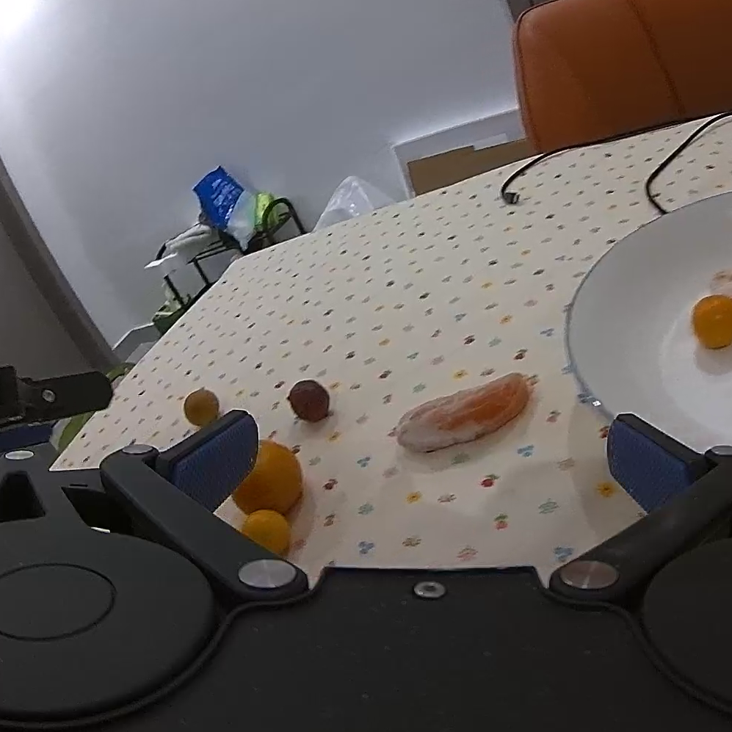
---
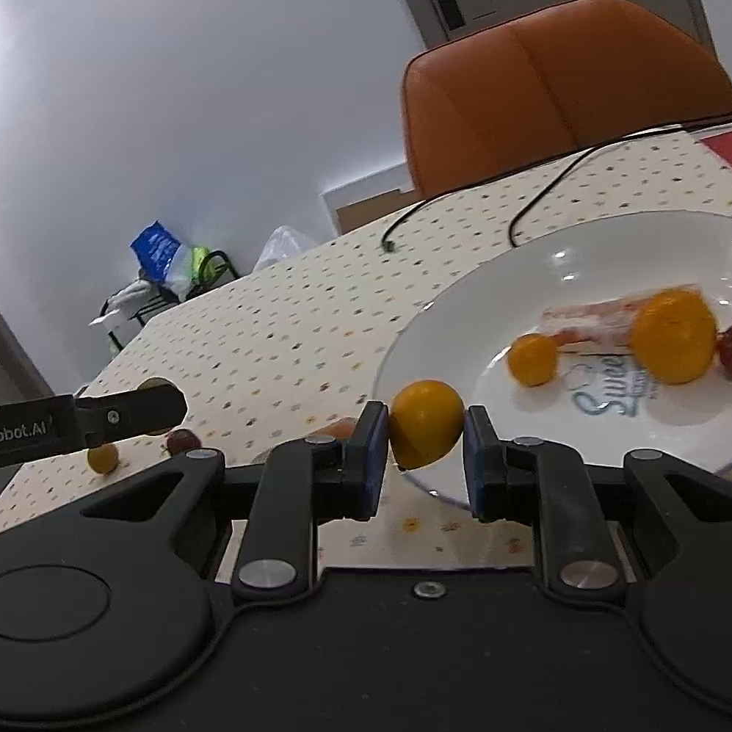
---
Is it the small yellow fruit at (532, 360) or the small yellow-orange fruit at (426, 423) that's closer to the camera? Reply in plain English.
The nearer to the camera, of the small yellow fruit at (532, 360) and the small yellow-orange fruit at (426, 423), is the small yellow-orange fruit.
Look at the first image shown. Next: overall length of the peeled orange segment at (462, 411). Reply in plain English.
The length of the peeled orange segment at (462, 411) is about 0.072 m.
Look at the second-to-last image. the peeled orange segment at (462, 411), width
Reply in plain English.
The physical width of the peeled orange segment at (462, 411) comes out to 0.025 m.
